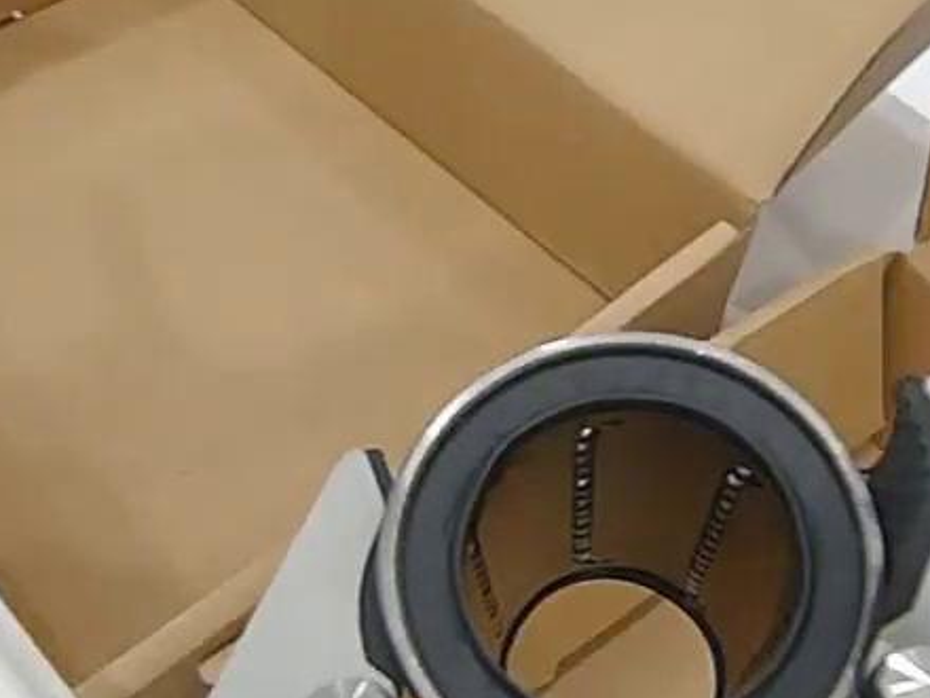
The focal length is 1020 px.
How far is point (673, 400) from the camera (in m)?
0.106
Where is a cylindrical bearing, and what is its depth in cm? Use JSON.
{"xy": [668, 466], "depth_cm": 11.6}
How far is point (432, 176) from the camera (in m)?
0.363
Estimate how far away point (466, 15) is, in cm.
32.5
